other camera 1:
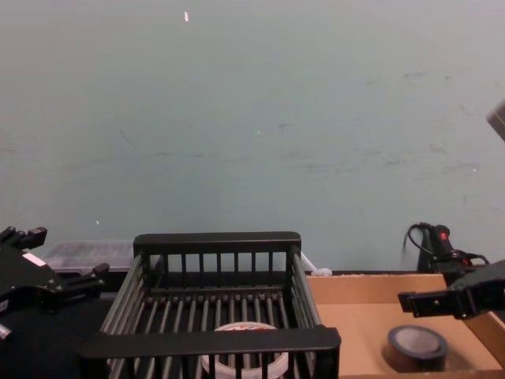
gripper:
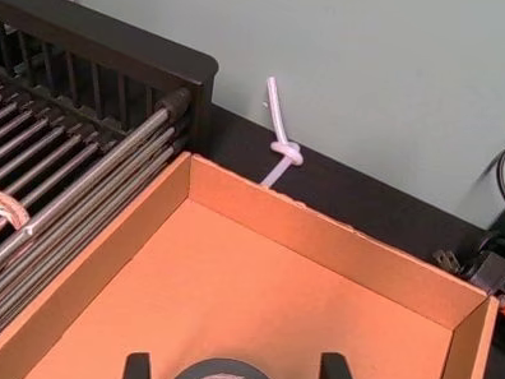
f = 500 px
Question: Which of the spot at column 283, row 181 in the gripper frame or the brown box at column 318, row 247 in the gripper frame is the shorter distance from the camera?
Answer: the brown box at column 318, row 247 in the gripper frame

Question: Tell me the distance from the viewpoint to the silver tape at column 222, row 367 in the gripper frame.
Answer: 235 millimeters

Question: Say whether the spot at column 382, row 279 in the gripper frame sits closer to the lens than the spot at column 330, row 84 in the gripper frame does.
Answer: yes

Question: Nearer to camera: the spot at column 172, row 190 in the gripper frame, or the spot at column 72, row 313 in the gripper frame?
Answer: the spot at column 72, row 313 in the gripper frame

